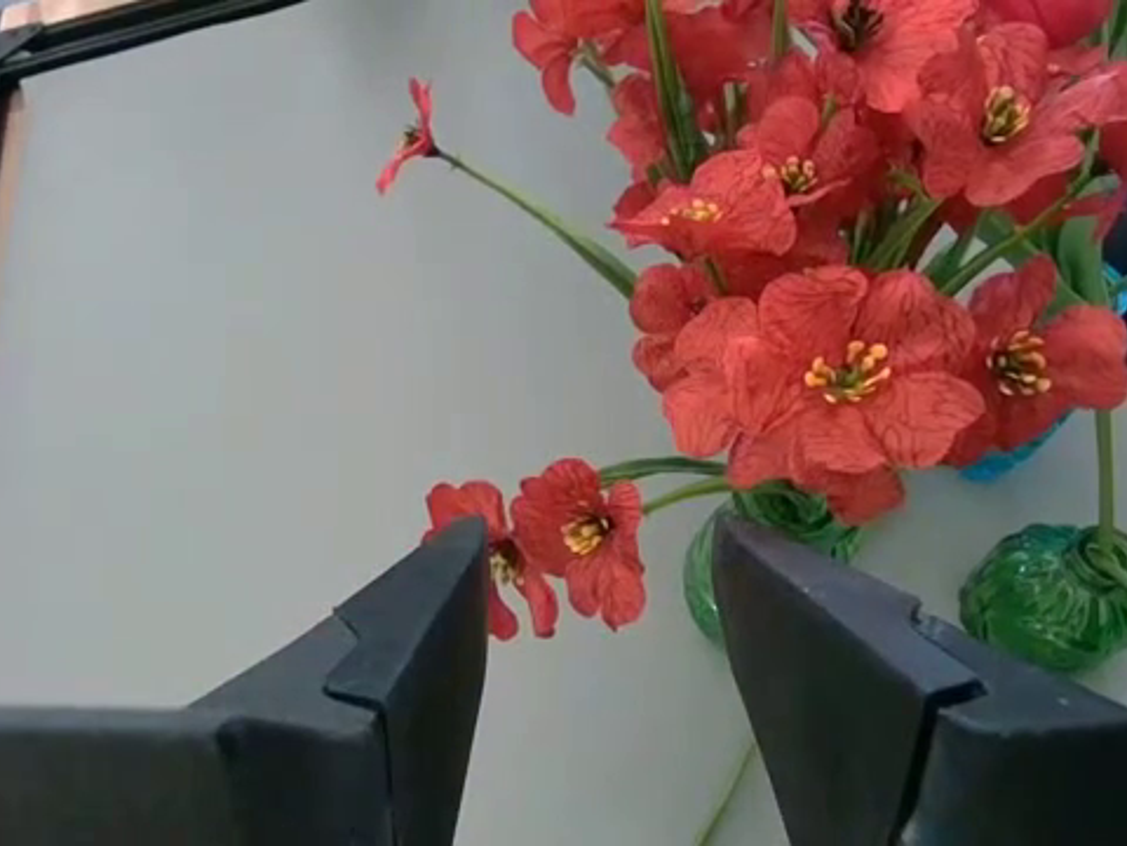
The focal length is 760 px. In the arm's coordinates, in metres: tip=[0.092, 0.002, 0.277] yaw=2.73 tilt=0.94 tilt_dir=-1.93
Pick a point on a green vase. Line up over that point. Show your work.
Green vase: pixel (1045, 607)
Where the gripper would land: (606, 822)
Gap right in the image ≈ 0.196 m
Gap up in the image ≈ 0.074 m
Image right, in the arm's axes = (cos(yaw), sin(yaw)) = (cos(2.73), sin(2.73)) = (-0.916, 0.400)
Image up, in the arm's axes = (-sin(yaw), cos(yaw)) = (-0.400, -0.916)
Move = gap right × image right + gap up × image up = 0.196 × (-0.916, 0.400) + 0.074 × (-0.400, -0.916) = (-0.209, 0.011) m
Target = tip + move = (0.092, 0.002) + (-0.209, 0.011) = (-0.117, 0.013) m
Distance to move = √((-0.209)² + 0.011²) = 0.209 m
Lined up to begin with (within 0.02 m)? 0.209 ≥ 0.02, so no
